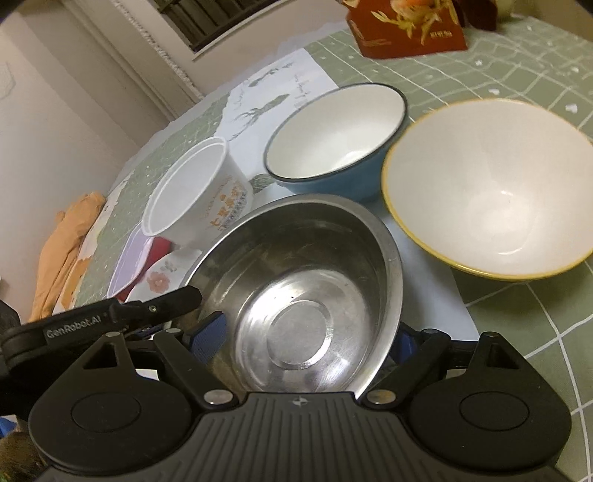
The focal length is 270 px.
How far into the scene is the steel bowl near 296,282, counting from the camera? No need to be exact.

approx. 182 mm

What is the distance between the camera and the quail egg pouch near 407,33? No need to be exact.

approx. 350 mm

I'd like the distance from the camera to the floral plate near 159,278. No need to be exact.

approx. 317 mm

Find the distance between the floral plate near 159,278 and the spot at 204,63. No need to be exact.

approx. 2086 mm

